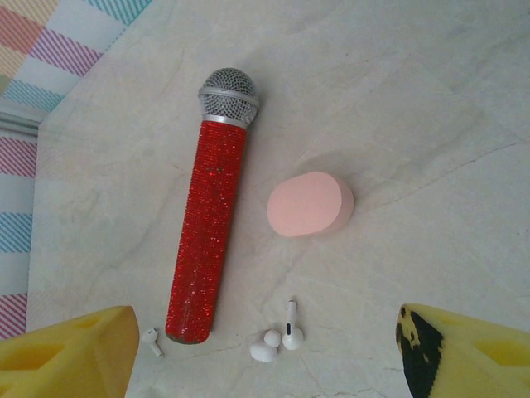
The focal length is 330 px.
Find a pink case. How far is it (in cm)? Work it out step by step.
Position in the image: (310, 203)
Endpoints: (267, 208), (353, 199)
Apparent size = √((353 - 267)² + (208 - 199)²) = 86 px
Physical size ≈ 6.1 cm
Distance from the camera = focal length · physical size / apparent size = 330 · 6.1 / 86 = 23.4 cm
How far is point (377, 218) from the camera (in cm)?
20.8
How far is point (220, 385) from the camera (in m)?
0.281
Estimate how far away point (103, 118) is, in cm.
50.6
